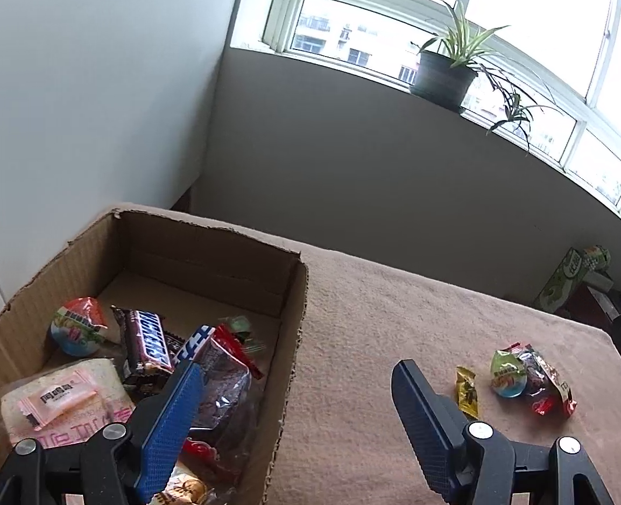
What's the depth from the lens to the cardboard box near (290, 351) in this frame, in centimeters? Somewhere near 18 cm.
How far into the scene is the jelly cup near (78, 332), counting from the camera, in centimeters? The jelly cup near (78, 332) sits about 18 cm away.
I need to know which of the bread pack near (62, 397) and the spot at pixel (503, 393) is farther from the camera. Probably the spot at pixel (503, 393).
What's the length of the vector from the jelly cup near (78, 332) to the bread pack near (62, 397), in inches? ~3 in
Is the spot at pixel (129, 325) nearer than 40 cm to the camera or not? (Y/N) Y.
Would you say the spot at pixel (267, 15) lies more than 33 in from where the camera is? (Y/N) Y.
